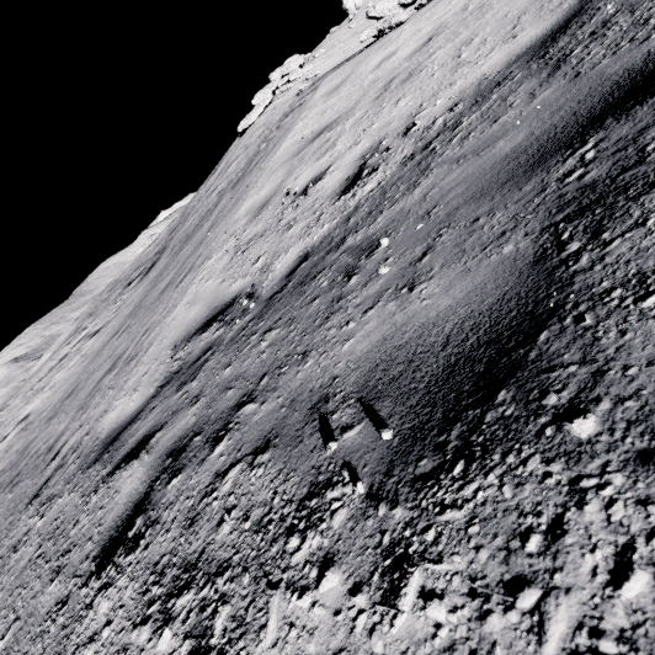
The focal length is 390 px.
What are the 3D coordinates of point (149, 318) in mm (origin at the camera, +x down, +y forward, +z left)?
(-163, 7622, 3542)

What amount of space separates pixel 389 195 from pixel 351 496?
3.00m

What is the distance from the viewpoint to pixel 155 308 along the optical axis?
7.91 meters

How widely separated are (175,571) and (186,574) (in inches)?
4.1

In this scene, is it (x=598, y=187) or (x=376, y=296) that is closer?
(x=598, y=187)

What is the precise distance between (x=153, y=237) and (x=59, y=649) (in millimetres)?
37921

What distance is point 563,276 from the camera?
4.18ft

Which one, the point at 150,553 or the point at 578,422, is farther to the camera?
the point at 150,553

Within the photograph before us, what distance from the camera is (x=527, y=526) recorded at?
79cm

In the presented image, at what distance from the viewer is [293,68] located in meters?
27.2

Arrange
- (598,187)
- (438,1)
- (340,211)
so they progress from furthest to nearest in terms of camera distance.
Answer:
(438,1), (340,211), (598,187)

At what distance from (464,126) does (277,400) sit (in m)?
2.97

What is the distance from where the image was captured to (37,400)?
15868 mm

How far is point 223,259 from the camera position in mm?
5936

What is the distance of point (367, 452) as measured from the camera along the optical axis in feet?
4.11

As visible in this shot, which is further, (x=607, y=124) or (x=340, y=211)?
(x=340, y=211)

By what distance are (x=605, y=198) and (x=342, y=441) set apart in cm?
122

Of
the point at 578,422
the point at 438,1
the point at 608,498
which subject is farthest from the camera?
the point at 438,1

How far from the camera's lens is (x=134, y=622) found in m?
1.53

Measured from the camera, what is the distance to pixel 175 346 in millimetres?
4879

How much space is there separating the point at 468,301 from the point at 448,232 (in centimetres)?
73

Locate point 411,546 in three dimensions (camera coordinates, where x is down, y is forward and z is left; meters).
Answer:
(0.53, 0.92, -0.20)

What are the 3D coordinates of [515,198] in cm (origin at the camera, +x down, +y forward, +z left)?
(-58, 189, -85)
